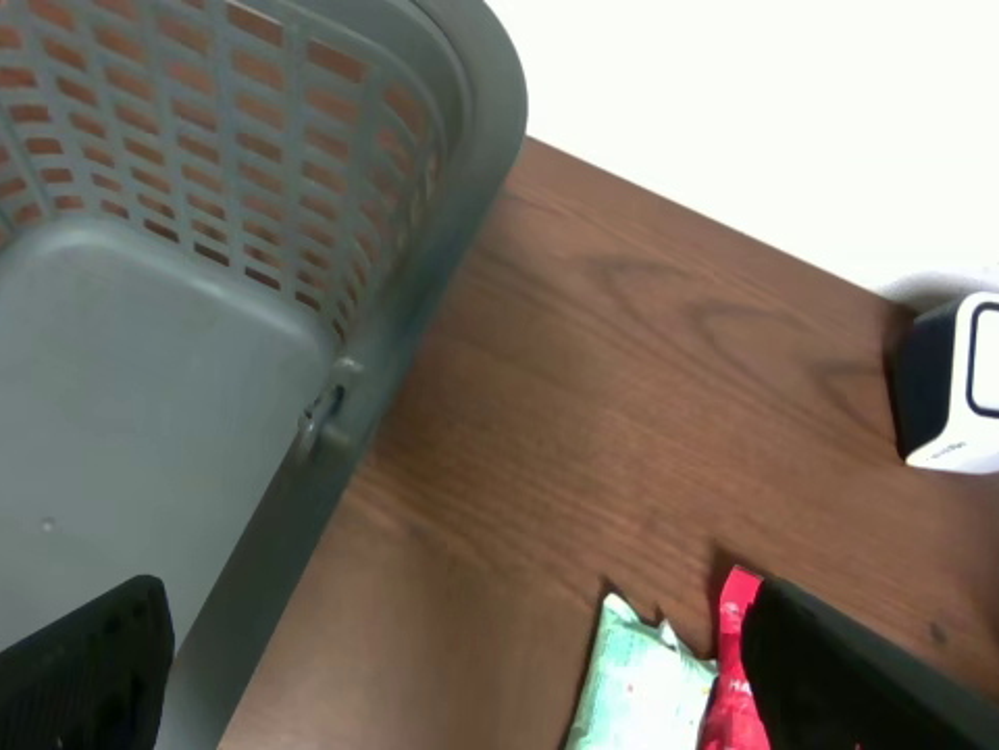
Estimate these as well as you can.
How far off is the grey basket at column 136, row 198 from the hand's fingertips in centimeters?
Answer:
41.7 centimeters
